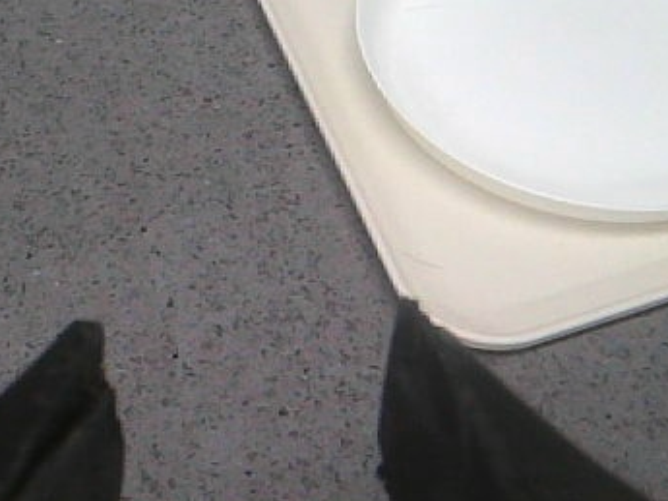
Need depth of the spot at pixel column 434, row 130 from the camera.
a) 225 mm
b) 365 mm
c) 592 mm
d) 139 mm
b
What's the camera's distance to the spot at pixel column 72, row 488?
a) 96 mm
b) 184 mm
a
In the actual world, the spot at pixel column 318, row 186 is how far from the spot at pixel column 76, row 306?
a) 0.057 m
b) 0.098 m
b
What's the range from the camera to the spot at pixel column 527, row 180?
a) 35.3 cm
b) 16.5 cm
a
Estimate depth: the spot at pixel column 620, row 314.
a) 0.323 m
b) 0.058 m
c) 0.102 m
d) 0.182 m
a
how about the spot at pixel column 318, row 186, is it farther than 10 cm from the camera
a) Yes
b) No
a
